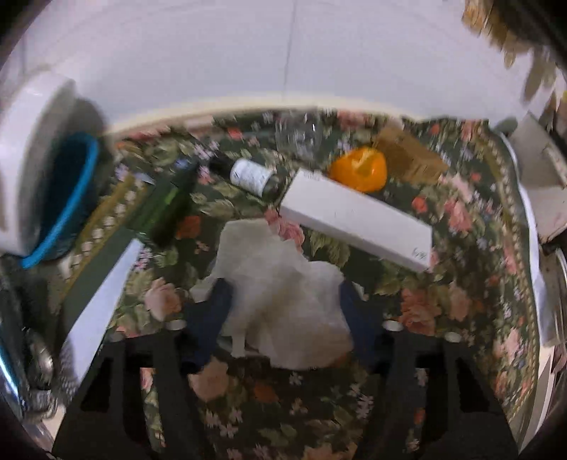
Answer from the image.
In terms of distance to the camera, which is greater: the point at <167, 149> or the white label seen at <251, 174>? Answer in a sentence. Between the point at <167, 149> and the white label seen at <251, 174>, the greater distance from the camera belongs to the point at <167, 149>.
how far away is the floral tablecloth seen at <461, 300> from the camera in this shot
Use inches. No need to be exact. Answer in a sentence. In camera coordinates, the floral tablecloth seen at <461, 300> has a depth of 7 inches.
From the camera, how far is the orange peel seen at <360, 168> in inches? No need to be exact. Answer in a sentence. Seen from the camera, the orange peel seen at <360, 168> lies at a depth of 8 inches.
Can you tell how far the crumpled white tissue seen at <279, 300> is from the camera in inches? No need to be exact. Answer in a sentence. Along the camera's viewing axis, the crumpled white tissue seen at <279, 300> is 4 inches out.
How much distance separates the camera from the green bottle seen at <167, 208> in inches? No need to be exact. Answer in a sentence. In camera coordinates, the green bottle seen at <167, 208> has a depth of 6 inches.
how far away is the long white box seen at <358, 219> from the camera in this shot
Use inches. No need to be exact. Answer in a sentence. In camera coordinates, the long white box seen at <358, 219> has a depth of 7 inches.
